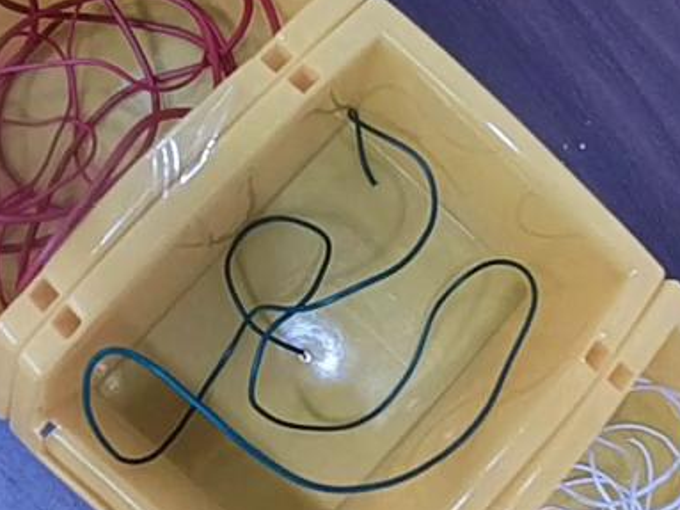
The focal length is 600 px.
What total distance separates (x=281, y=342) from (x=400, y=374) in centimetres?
4.7

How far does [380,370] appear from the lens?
0.225 meters

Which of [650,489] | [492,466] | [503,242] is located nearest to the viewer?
[492,466]

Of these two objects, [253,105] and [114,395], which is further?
[114,395]

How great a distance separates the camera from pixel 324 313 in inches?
8.88

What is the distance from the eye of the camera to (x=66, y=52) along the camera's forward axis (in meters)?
0.223

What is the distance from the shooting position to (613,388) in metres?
0.155

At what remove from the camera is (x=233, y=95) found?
0.153 metres

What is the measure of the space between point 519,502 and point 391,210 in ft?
0.397

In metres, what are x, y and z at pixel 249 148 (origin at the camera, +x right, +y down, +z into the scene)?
(-0.023, -0.027, 0.152)

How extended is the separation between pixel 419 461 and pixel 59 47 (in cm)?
21.6

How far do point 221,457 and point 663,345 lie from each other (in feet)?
0.522

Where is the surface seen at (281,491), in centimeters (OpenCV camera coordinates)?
(-2.2, 9.0, 21.7)

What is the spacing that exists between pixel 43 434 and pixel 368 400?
118mm

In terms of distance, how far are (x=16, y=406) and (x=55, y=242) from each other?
0.191ft

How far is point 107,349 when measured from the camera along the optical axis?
178 millimetres

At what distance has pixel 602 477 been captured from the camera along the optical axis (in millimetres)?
228

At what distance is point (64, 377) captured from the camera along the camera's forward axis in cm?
15.7

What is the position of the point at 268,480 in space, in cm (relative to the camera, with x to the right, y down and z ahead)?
(-2.7, 8.6, 21.7)

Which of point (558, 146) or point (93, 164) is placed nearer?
point (93, 164)

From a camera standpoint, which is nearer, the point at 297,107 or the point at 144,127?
the point at 297,107

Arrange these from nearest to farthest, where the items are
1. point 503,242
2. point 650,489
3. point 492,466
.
point 492,466
point 503,242
point 650,489

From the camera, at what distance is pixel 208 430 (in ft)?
0.712
